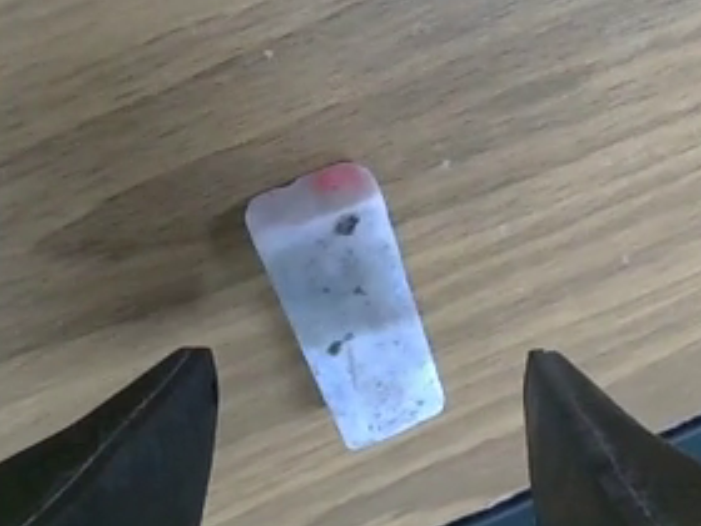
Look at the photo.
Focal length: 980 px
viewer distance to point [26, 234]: 5.7 inches.
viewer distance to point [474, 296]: 7.2 inches.
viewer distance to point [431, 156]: 6.2 inches.
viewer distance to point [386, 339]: 6.5 inches.
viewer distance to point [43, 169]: 5.5 inches.
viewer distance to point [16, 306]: 6.0 inches.
